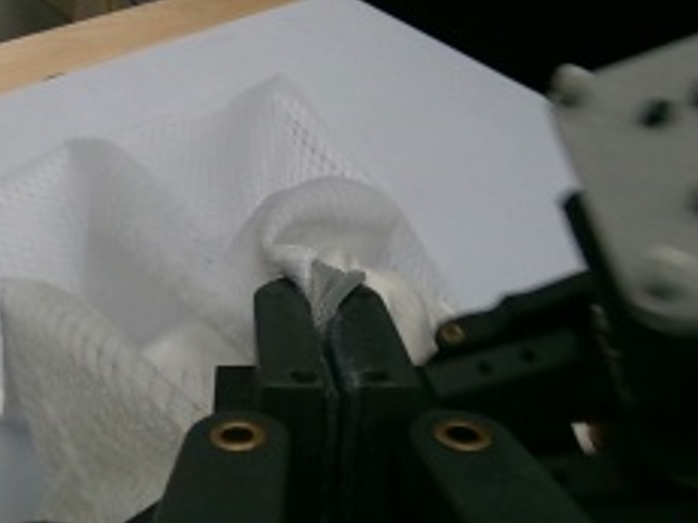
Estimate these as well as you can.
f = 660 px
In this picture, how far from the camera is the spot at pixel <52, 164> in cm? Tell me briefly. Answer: It's about 31 cm away.
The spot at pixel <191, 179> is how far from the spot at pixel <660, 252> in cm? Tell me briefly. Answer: approx 28 cm
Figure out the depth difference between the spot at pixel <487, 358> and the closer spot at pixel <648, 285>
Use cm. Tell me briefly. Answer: About 6 cm further away.
